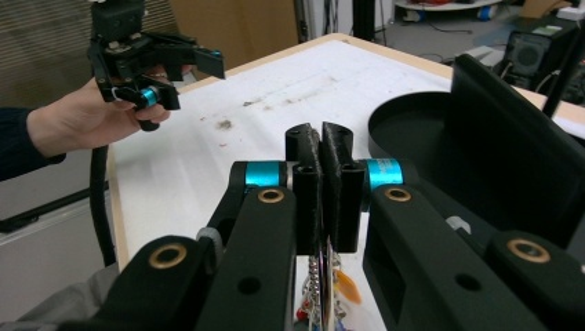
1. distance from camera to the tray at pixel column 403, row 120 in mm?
403 millimetres.
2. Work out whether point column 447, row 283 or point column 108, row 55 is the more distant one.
Point column 108, row 55.
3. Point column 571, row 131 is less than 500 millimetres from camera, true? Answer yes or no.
Yes.
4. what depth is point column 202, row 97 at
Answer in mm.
565 millimetres.
